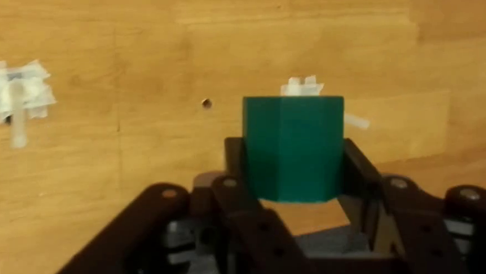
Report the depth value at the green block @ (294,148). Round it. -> Approximately 6 inches
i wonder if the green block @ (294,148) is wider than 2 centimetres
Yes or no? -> Yes
